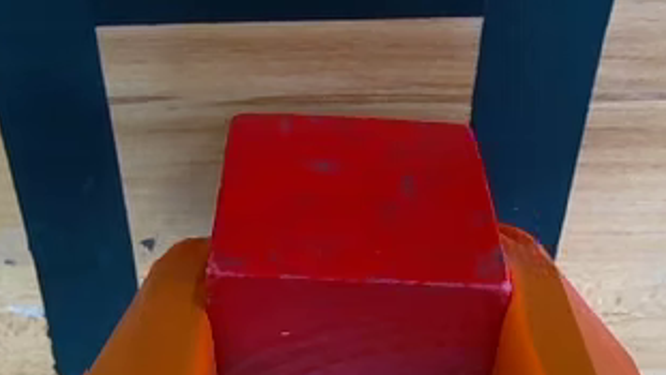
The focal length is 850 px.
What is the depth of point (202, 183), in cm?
15.3
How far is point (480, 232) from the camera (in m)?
0.12
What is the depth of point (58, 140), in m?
0.15
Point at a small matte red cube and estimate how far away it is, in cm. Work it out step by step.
Position in the image: (358, 273)
Endpoints: (206, 283), (507, 297)
Apparent size = √((507 - 206)² + (297 - 283)²) = 301 px
True size ≈ 4.1 cm
Depth = focal length · true size / apparent size = 850 · 4.1 / 301 = 11.6 cm
